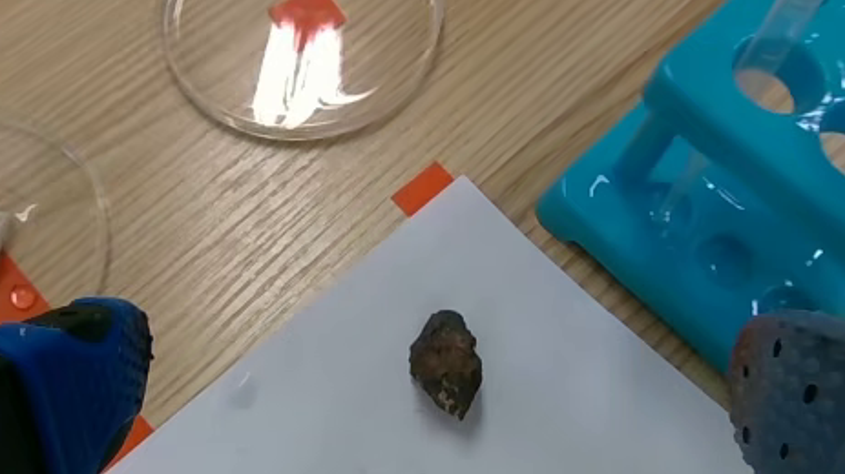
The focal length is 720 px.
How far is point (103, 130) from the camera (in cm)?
22.5
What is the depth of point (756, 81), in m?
0.147
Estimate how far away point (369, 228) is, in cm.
21.4
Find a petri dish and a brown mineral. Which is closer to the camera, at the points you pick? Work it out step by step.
Petri dish: pixel (302, 13), depth ≈ 23.7 cm
Brown mineral: pixel (444, 360), depth ≈ 18.1 cm
Comparison: 18.1 < 23.7
Closer: brown mineral
